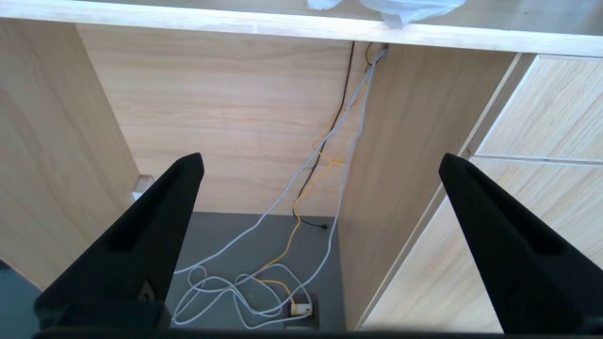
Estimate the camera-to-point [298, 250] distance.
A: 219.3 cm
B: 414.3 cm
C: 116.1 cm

C: 116.1 cm

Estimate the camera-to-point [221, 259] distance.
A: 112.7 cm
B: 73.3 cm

A: 112.7 cm

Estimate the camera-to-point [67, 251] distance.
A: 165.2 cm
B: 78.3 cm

B: 78.3 cm

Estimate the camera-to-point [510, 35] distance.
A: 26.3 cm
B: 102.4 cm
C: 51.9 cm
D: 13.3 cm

A: 26.3 cm

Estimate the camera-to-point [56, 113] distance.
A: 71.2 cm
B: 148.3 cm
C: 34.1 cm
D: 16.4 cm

A: 71.2 cm

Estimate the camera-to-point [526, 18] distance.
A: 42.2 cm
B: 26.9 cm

B: 26.9 cm

